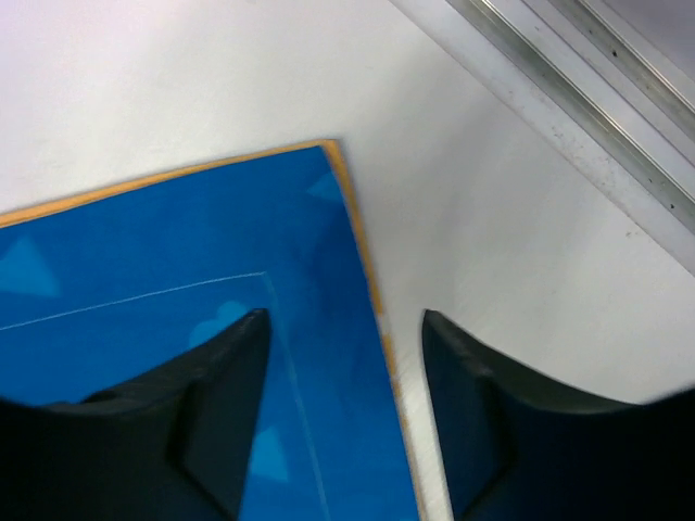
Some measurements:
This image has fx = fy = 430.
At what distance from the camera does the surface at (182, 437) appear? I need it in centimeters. ~7.4 cm.
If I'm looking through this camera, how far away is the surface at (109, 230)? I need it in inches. ~7.1 in.
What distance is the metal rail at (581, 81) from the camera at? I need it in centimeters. ~17.7 cm.
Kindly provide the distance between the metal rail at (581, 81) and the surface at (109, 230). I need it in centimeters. ~20.9 cm.
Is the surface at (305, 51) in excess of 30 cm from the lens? Nope.
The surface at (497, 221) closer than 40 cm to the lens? Yep.
